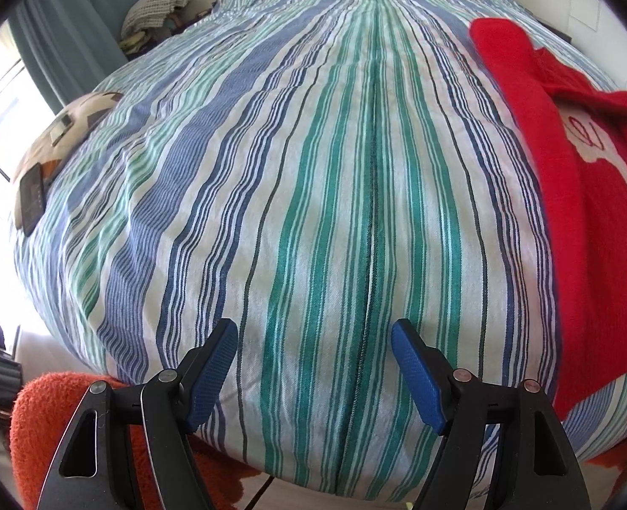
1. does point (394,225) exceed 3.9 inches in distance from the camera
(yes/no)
yes
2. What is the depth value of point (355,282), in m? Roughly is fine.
I'd say 0.12 metres.
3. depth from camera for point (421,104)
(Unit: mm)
The depth is 180 millimetres.
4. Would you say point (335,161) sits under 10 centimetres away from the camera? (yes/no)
no
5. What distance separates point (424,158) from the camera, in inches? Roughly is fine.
It's about 6 inches away.
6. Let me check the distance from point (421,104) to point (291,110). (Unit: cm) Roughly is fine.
About 11 centimetres, straight-line.
